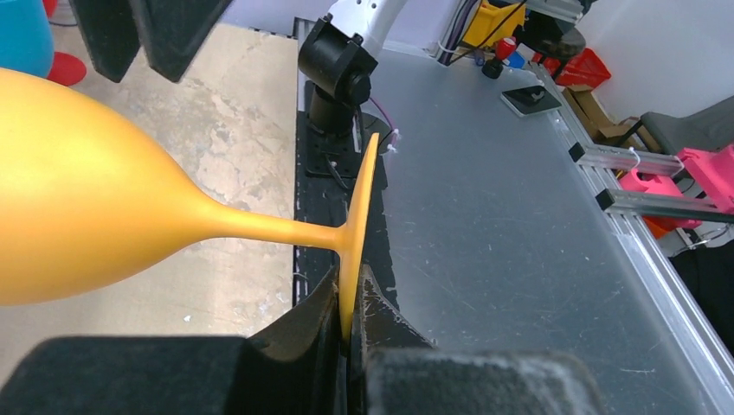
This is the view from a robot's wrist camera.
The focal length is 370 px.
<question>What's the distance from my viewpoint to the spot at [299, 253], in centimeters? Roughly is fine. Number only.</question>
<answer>42</answer>
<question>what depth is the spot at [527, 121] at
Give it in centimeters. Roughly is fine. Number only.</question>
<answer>73</answer>
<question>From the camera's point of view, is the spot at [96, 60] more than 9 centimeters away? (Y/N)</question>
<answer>Y</answer>
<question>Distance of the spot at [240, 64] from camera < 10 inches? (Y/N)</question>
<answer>N</answer>
